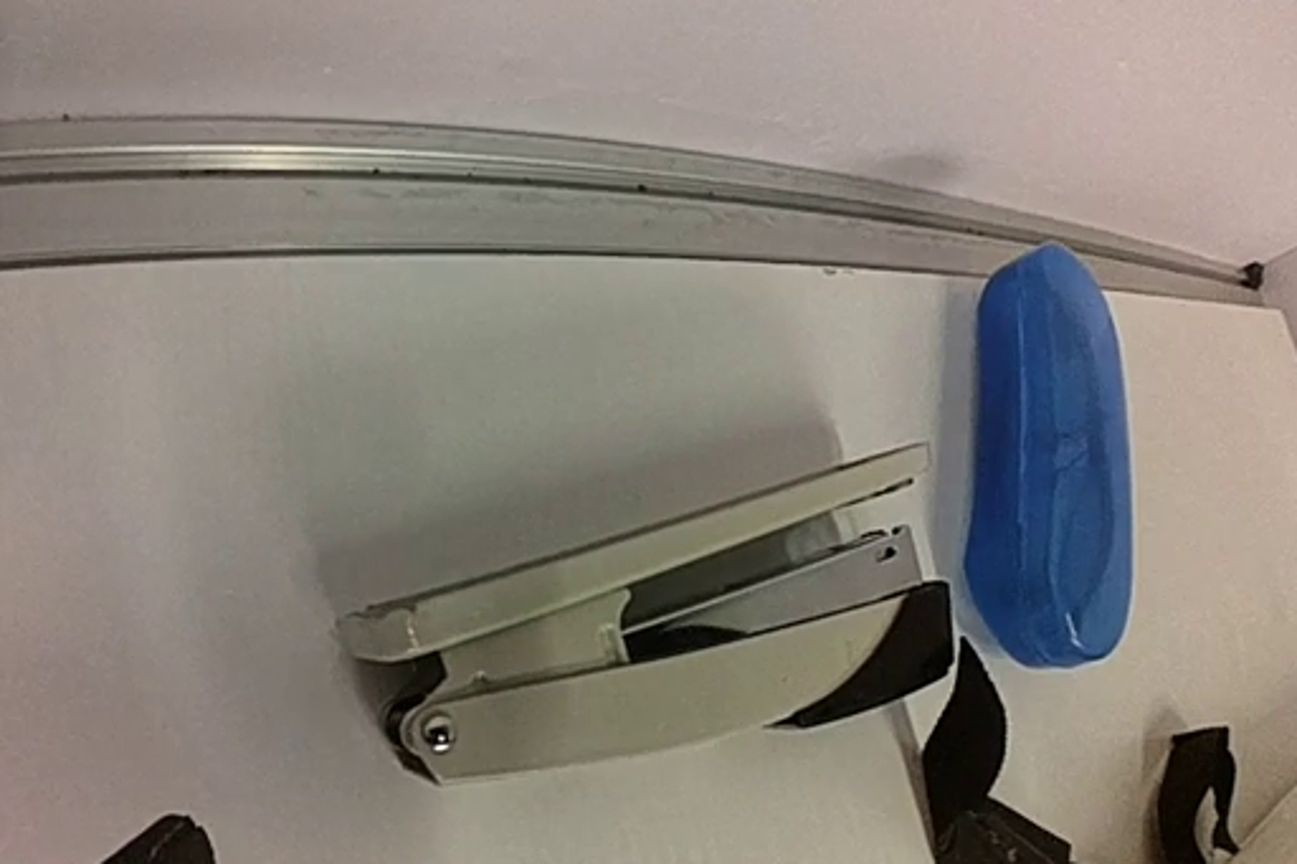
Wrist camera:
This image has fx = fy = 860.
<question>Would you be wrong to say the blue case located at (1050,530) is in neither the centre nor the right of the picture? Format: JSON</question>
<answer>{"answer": "yes"}</answer>
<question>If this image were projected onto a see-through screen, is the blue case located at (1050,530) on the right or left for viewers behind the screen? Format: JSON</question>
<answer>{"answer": "left"}</answer>
